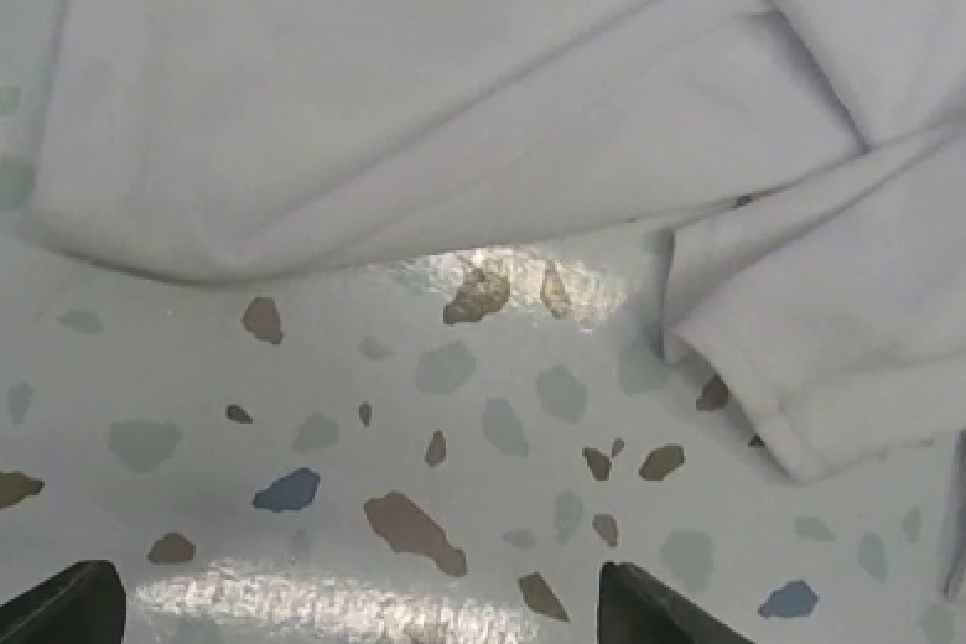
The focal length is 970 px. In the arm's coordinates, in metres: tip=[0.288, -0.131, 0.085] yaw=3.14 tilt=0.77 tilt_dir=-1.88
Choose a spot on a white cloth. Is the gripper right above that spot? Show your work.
White cloth: pixel (352, 40)
Where the gripper would land: (273, 494)
Offset right in the image ~ 0.019 m
Offset up in the image ~ 0.101 m
Image right, in the arm's axes = (cos(yaw), sin(yaw)) = (cos(3.14), sin(3.14)) = (-1.000, 0.002)
Image up, in the arm's axes = (-sin(yaw), cos(yaw)) = (-0.002, -1.000)
Move = offset right * image right + offset up * image up = 0.019 * (-1.000, 0.002) + 0.101 * (-0.002, -1.000) = (-0.019, -0.101) m
Goal = tip + move = (0.288, -0.131) + (-0.019, -0.101) = (0.269, -0.232) m
Length of the move = sqrt((-0.019)**2 + (-0.101)**2) = 0.103 m
Lined up (within 0.02 m)? 0.103 >= 0.02, so no
